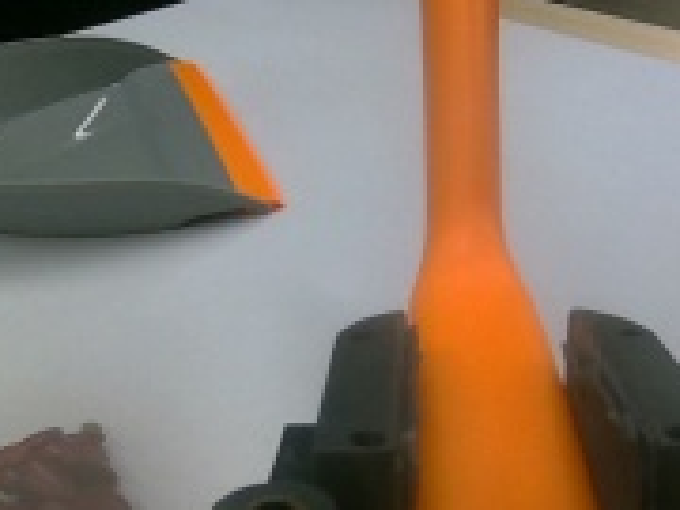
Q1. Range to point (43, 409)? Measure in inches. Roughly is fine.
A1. 9 inches or so.

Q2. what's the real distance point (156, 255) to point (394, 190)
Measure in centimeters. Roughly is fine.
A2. approx 9 centimeters

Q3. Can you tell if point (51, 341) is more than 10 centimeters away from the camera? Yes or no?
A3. Yes

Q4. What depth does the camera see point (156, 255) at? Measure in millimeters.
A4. 298 millimeters from the camera.

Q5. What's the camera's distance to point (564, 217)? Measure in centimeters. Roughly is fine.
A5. I'd estimate 29 centimeters.

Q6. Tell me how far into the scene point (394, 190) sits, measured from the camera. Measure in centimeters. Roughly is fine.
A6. Somewhere near 32 centimeters.

